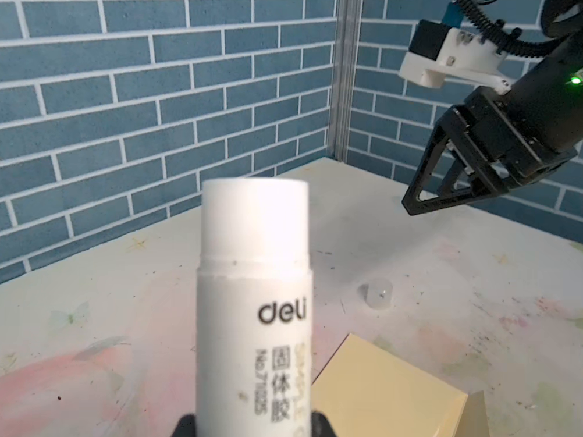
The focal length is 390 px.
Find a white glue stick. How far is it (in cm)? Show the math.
Position in the image: (255, 267)
Edge pixels: (197, 349), (311, 350)
Size in the image = sqrt((311 - 197)^2 + (350 - 349)^2) = 114 px
Real size: about 2.2 cm
Depth = focal length * real size / size in the image = 390 * 2.2 / 114 = 7.5 cm
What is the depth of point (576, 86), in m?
0.251
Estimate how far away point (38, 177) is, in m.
0.503
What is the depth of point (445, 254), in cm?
52.8
